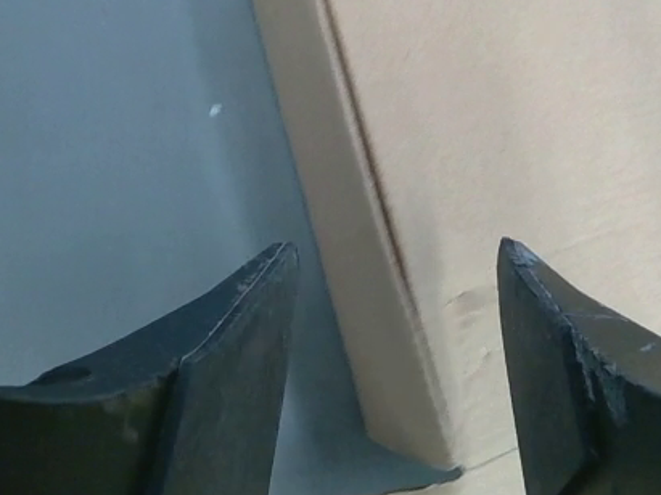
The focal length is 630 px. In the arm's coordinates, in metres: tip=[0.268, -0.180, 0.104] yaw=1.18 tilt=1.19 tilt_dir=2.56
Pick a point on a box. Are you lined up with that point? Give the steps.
Box: pixel (613, 77)
Where the gripper would land, going straight down: (297, 291)
Gap right in the image ≈ 0.098 m
Gap up in the image ≈ 0.075 m
Image right, in the arm's axes = (cos(yaw), sin(yaw)) = (cos(1.18), sin(1.18)) = (0.381, 0.925)
Image up, in the arm's axes = (-sin(yaw), cos(yaw)) = (-0.925, 0.381)
Move = gap right × image right + gap up × image up = 0.098 × (0.381, 0.925) + 0.075 × (-0.925, 0.381) = (-0.032, 0.119) m
Target = tip + move = (0.268, -0.180) + (-0.032, 0.119) = (0.236, -0.061) m
Length of the move = √((-0.032)² + 0.119²) = 0.123 m
Lined up (within 0.02 m)? 0.123 ≥ 0.02, so no
